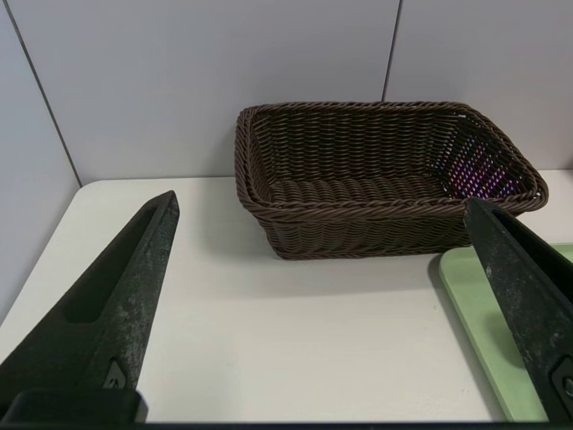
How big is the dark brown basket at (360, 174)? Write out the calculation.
Real size ≈ 29.3 cm
Edge pixels: (236, 182), (538, 173)
Size in the image = √((538 - 236)² + (182 - 173)²) = 302 px
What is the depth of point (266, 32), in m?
0.416
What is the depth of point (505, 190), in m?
0.403
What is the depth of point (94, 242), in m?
0.435
